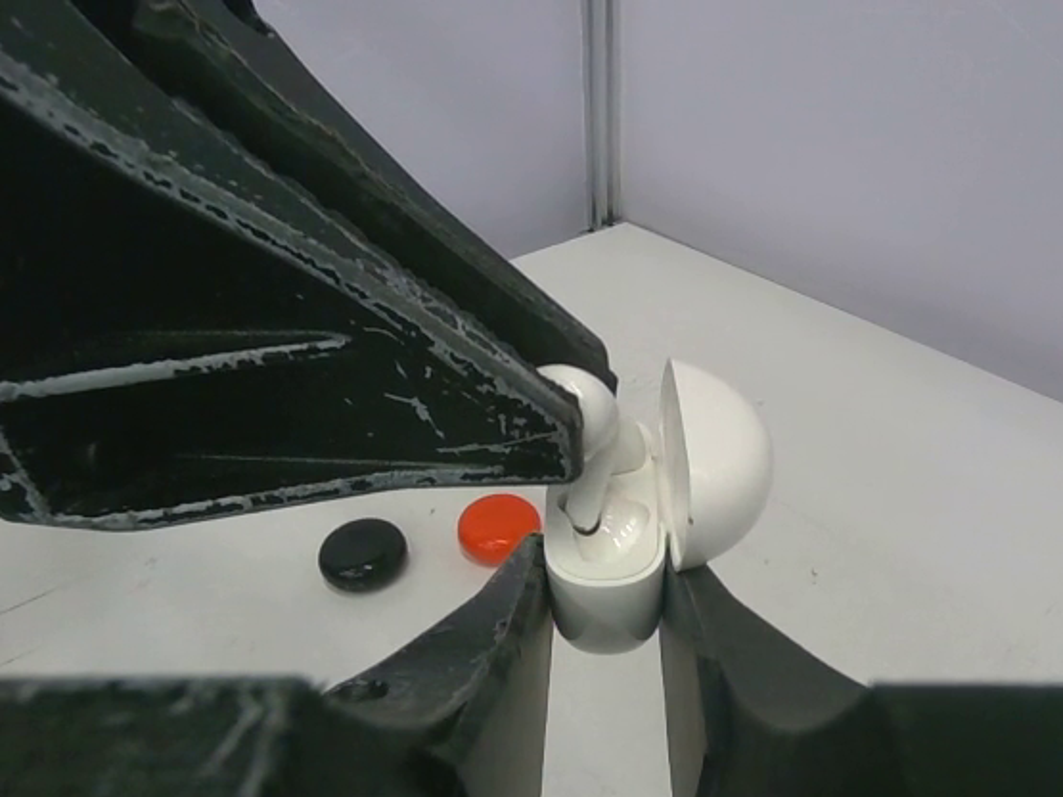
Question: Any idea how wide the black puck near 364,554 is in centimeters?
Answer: 4.8 centimeters.

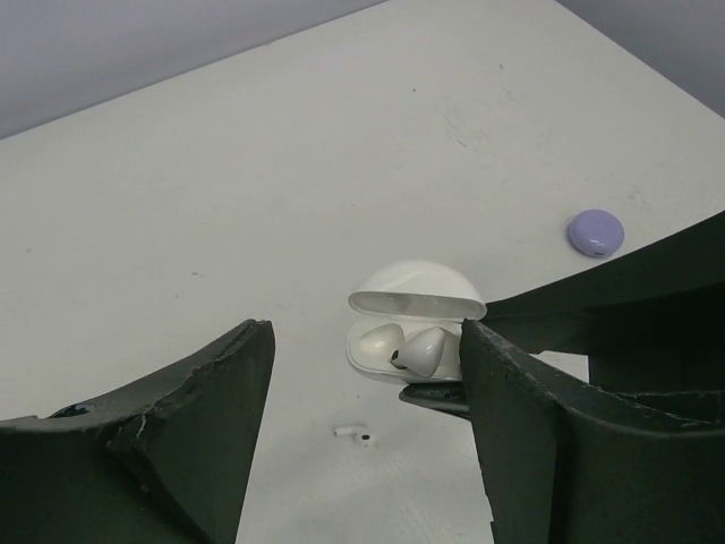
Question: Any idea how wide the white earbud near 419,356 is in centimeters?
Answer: 1.3 centimeters.

